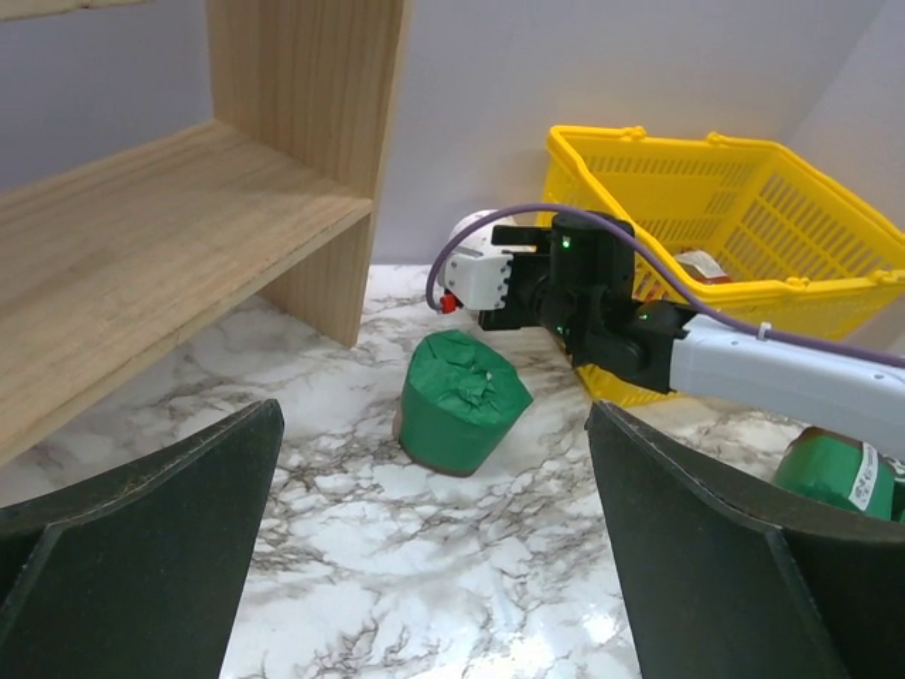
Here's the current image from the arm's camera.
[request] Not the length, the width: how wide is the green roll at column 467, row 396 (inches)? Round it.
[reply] About 4 in across.
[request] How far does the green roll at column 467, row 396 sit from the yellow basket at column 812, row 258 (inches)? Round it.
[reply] My estimate is 25 in.
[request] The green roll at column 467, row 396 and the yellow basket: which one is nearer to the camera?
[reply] The green roll is the nearer one.
